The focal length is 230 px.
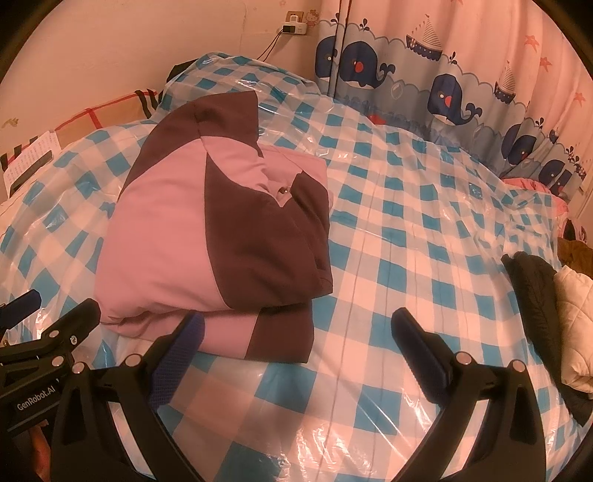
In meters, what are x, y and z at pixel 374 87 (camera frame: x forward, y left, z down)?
(0.785, -0.346, -0.715)

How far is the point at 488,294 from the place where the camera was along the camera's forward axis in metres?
0.338

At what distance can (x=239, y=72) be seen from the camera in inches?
22.77

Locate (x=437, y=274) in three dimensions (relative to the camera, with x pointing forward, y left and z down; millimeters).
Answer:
(370, -268, 50)

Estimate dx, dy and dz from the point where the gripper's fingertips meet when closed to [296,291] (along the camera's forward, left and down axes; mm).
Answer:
(55, 1, -1)

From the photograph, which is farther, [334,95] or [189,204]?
[334,95]

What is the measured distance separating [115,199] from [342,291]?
48.4cm

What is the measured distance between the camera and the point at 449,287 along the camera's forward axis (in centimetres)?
34.8

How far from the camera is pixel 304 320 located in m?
0.230

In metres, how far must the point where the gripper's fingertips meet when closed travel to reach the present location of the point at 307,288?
0.056

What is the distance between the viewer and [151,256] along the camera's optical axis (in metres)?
0.175

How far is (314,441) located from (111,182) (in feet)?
1.955

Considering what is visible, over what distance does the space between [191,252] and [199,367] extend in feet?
0.418

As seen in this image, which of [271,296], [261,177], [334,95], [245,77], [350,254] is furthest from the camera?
[334,95]

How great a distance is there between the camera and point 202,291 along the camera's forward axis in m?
0.174

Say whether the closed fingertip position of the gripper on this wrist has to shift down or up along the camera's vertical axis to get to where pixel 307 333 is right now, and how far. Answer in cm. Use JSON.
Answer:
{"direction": "down", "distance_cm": 5.2}

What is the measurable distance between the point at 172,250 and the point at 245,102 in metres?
0.225

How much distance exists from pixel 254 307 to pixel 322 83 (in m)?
0.973

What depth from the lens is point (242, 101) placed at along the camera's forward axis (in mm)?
265

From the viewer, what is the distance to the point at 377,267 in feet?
1.189

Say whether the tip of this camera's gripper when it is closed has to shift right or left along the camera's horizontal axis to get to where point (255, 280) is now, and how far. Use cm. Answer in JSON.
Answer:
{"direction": "left", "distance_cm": 3.5}

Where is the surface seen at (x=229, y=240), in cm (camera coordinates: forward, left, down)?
(19.6, 6.0, -0.6)

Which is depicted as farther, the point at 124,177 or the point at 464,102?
the point at 464,102

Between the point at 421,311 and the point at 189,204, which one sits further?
the point at 421,311

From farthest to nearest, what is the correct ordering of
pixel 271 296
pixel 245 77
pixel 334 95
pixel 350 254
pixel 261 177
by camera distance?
pixel 334 95
pixel 245 77
pixel 350 254
pixel 261 177
pixel 271 296

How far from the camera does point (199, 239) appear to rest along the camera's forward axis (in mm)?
195

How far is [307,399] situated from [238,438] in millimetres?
85
